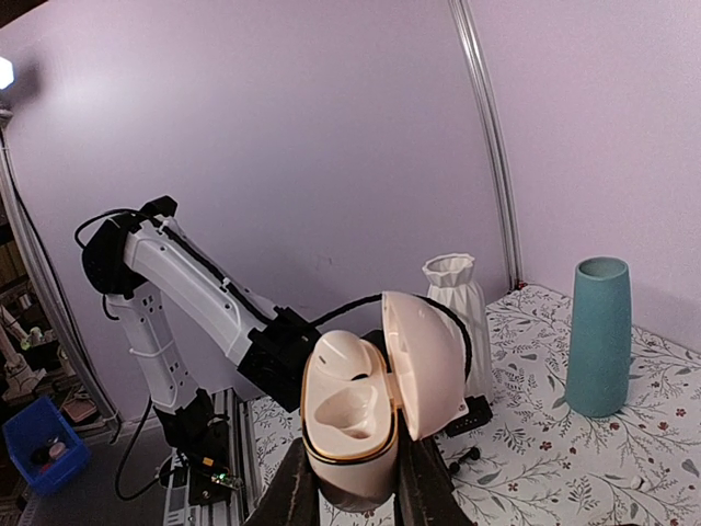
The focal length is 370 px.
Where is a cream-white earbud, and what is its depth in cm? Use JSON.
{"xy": [342, 358], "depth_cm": 9.3}
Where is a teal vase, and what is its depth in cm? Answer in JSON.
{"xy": [599, 340], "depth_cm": 38.6}
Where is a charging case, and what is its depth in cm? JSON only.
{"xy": [348, 411], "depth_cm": 8.4}
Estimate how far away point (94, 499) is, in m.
0.47
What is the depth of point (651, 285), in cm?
50.7
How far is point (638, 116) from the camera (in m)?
0.44
